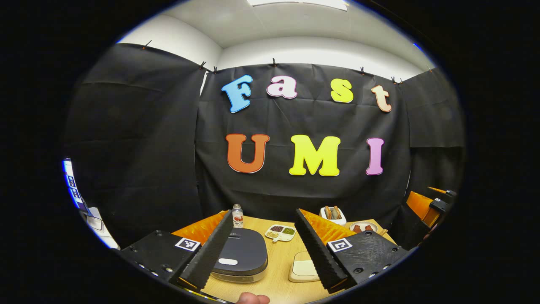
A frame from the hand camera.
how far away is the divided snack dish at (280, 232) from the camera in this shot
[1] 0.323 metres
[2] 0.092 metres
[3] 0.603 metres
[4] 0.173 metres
3

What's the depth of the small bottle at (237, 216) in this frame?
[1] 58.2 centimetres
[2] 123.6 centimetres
1

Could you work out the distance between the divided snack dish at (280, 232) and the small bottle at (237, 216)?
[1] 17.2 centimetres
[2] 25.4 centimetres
2

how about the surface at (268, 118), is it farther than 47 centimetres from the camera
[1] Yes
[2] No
1

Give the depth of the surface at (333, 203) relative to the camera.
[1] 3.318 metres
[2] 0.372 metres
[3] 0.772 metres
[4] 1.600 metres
3

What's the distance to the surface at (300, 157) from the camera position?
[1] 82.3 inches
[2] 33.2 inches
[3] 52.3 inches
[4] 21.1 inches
2

